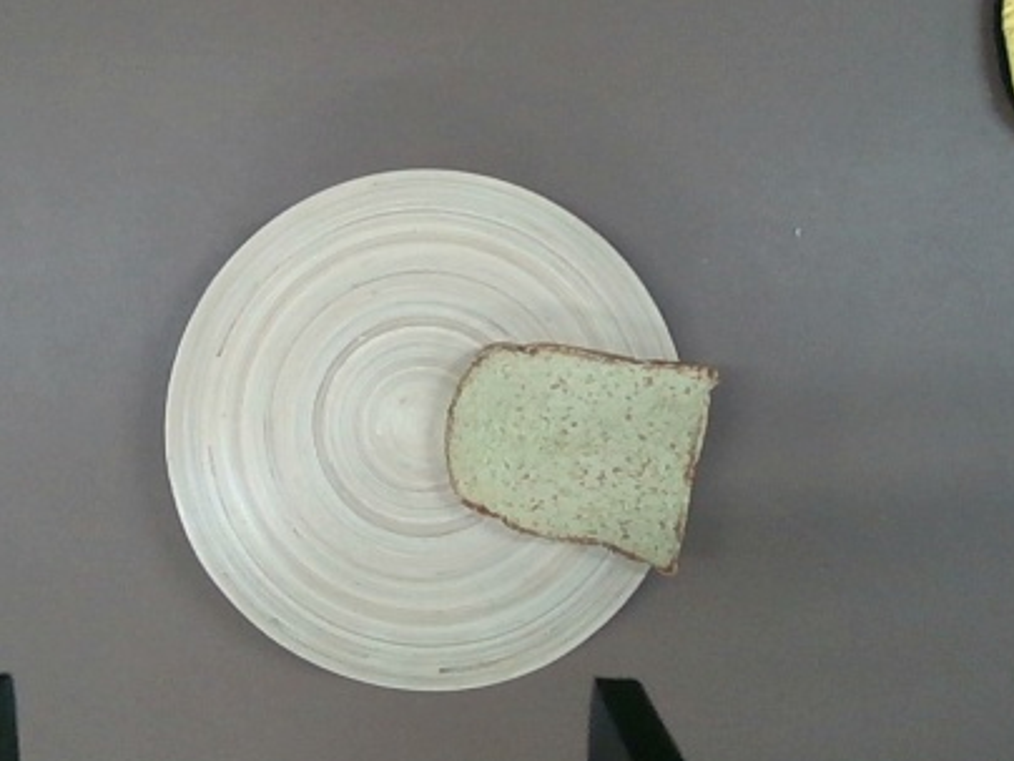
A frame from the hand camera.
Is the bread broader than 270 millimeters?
no
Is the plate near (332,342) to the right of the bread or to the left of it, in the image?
left
